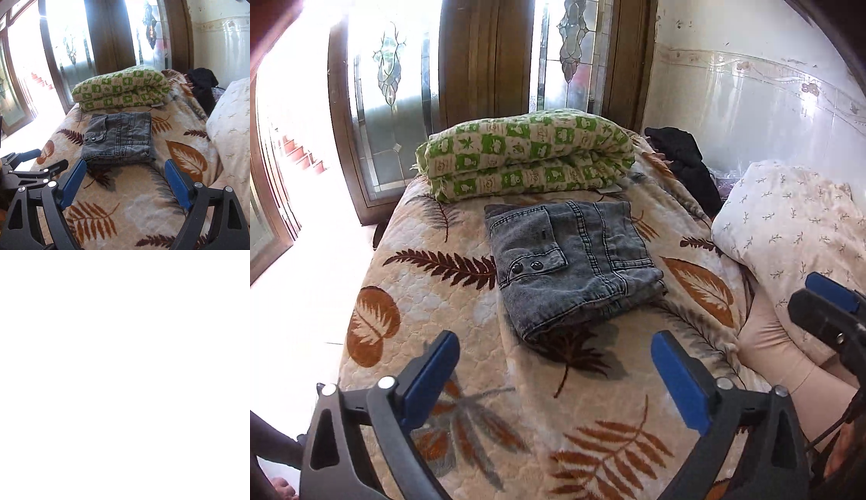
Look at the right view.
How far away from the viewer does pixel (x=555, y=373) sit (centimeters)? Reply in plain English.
The distance from the camera to pixel (x=555, y=373) is 23.4 cm.
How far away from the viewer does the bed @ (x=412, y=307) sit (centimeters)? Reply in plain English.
The distance from the camera to the bed @ (x=412, y=307) is 26.5 cm.
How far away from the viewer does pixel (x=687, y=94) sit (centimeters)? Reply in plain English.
The distance from the camera to pixel (x=687, y=94) is 82.3 cm.
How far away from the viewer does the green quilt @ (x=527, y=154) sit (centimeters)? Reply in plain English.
The distance from the camera to the green quilt @ (x=527, y=154) is 40.3 cm.
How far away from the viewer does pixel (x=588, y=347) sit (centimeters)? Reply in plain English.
The distance from the camera to pixel (x=588, y=347) is 26.0 cm.
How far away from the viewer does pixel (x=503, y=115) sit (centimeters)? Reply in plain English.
The distance from the camera to pixel (x=503, y=115) is 88.8 cm.
